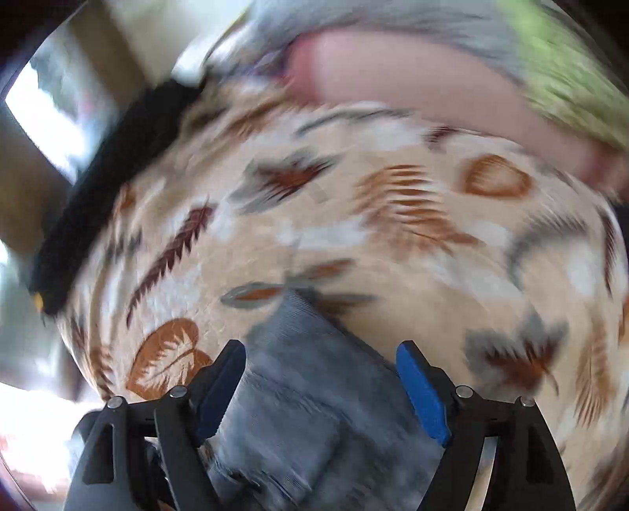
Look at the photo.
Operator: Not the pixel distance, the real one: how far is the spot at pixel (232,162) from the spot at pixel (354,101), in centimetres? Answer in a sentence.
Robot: From the spot at pixel (232,162) to the spot at pixel (354,101) it is 27.2cm.
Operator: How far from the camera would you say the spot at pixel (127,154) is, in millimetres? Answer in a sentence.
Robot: The depth of the spot at pixel (127,154) is 361mm.
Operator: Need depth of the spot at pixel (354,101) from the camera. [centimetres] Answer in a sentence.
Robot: The distance from the camera to the spot at pixel (354,101) is 38.9cm.
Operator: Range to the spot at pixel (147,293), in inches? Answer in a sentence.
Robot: The spot at pixel (147,293) has a depth from the camera of 11.1in.
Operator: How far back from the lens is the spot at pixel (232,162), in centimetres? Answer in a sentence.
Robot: From the viewpoint of this photo, the spot at pixel (232,162) is 36.2cm away.
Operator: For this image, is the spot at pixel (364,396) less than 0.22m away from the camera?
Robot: yes
